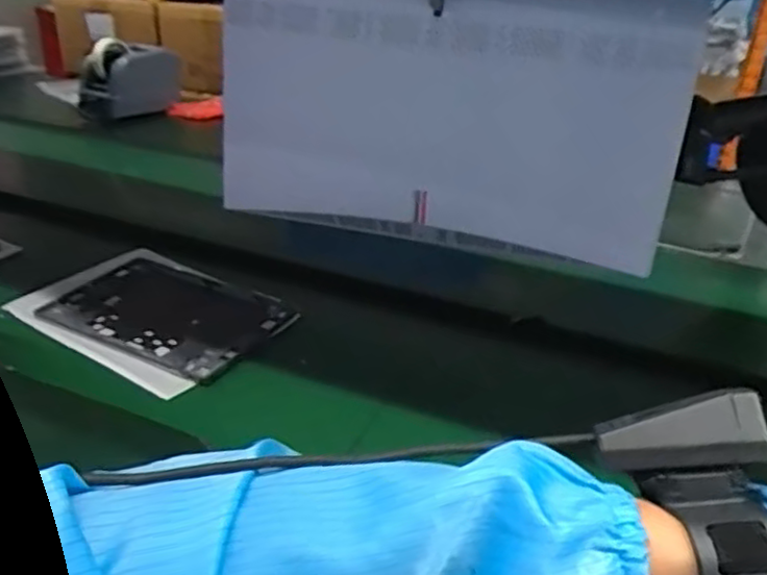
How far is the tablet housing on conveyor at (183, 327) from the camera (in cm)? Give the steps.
Edge pixels: (37, 312), (298, 317)
Real span ≈ 30.3 cm
Span in the image = √((298 − 37)² + (317 − 312)²) = 261 px
Focal length ≈ 710 px
Distance = focal length × real span ÷ span in the image = 710 × 30.3 ÷ 261 = 82.4 cm
